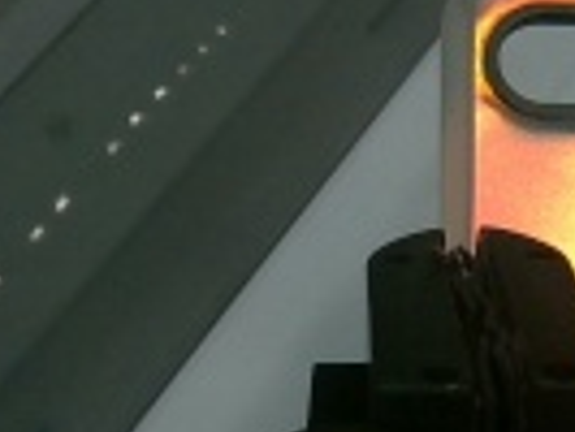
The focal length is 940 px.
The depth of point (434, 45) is 0.275 m.
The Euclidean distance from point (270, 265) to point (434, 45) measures 0.084 m.
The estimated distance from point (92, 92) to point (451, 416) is 0.116 m.
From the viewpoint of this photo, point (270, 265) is 0.246 m away.
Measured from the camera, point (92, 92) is 0.173 m away.
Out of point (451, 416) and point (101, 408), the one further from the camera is point (101, 408).
